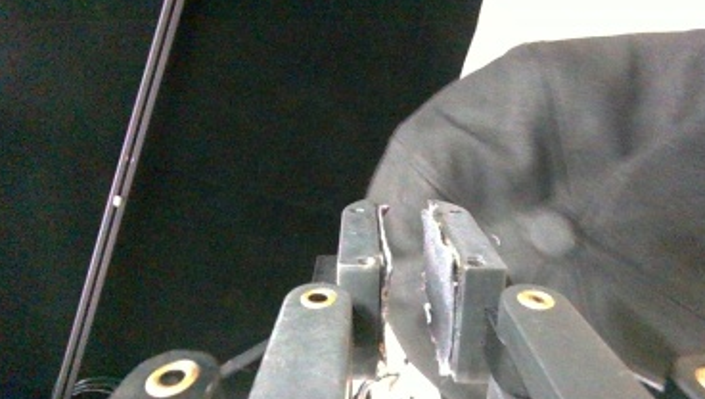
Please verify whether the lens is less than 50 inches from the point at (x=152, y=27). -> Yes.
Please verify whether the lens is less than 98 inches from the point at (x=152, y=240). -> Yes.
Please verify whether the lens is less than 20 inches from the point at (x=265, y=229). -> No.
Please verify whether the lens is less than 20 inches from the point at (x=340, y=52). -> No.
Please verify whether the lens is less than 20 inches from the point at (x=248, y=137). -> No.
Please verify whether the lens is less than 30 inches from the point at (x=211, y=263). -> No.
